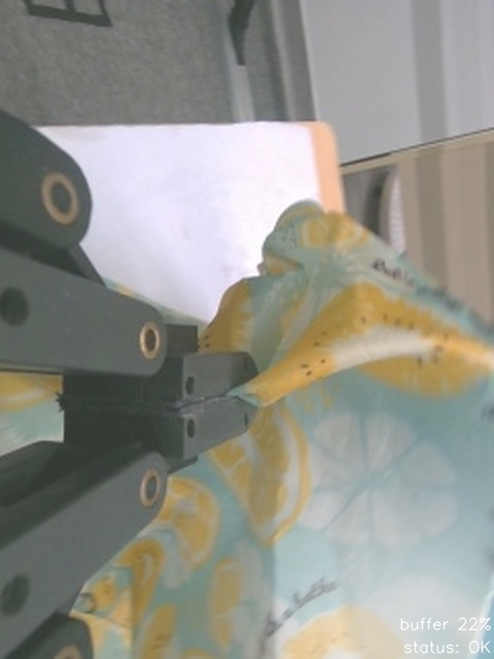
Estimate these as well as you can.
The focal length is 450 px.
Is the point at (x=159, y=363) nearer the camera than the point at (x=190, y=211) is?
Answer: Yep
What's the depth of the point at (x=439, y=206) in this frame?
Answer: 140.4 cm
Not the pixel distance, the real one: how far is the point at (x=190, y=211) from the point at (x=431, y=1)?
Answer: 126.7 cm
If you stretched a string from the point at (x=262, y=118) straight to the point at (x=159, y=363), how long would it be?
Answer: 149.1 cm
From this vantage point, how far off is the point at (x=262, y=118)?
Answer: 140.8 cm
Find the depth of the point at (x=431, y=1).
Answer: 120.4 cm
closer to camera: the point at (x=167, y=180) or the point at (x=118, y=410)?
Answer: The point at (x=118, y=410)
